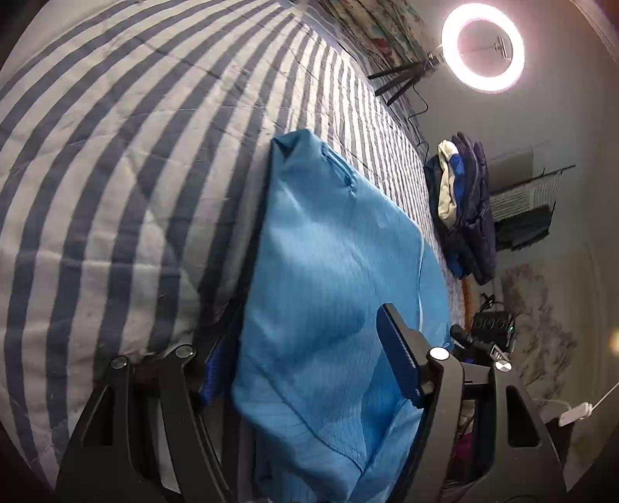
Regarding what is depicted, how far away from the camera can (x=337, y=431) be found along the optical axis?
10.3 centimetres

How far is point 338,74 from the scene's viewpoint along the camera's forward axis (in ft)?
1.01

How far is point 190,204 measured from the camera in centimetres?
10.4

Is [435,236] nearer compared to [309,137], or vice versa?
[309,137]

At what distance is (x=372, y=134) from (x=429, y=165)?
1.138 feet

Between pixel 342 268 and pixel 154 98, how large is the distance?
144mm

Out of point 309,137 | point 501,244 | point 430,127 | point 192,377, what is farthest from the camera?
point 501,244

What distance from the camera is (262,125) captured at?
0.15 metres

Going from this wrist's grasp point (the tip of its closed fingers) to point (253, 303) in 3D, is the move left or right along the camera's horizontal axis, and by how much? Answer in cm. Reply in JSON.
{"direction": "left", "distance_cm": 2.4}

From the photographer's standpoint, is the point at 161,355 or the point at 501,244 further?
the point at 501,244

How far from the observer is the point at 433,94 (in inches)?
50.20

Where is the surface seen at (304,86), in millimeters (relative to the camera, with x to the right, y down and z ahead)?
(-6, -171, 215)

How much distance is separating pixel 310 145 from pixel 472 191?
46.4 cm

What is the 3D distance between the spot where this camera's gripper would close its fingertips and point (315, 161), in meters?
0.09

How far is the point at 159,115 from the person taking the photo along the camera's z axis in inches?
3.71

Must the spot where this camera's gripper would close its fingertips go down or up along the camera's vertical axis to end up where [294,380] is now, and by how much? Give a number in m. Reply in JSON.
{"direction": "down", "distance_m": 0.028}

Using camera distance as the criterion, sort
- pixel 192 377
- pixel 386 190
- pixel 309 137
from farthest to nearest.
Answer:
1. pixel 386 190
2. pixel 309 137
3. pixel 192 377

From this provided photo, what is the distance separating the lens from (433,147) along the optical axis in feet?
5.72

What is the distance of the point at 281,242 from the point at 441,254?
487 millimetres

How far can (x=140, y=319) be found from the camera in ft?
0.25

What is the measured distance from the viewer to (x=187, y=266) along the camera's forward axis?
98 mm

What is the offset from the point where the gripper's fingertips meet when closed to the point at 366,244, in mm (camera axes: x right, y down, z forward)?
(38, -36, 25)

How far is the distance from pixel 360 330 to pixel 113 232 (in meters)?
0.14

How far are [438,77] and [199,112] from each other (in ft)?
5.73

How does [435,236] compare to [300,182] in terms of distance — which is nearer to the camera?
[300,182]

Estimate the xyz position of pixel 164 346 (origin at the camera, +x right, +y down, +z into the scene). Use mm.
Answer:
(-61, 42, 81)

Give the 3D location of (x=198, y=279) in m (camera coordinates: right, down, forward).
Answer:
(-0.051, 0.015, 0.101)
